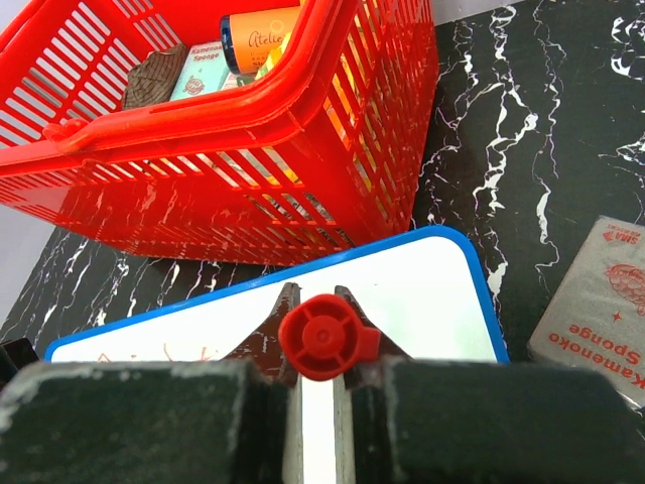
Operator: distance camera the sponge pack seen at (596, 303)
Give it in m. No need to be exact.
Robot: 0.26 metres from the camera.
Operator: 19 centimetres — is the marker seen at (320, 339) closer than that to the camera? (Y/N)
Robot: Y
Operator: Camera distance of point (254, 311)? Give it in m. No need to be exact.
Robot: 0.23 metres, roughly.
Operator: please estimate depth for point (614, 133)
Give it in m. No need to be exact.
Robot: I'd estimate 0.33 metres.
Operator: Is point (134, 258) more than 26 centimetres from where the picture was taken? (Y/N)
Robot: Y
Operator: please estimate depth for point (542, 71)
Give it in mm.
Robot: Approximately 394 millimetres.
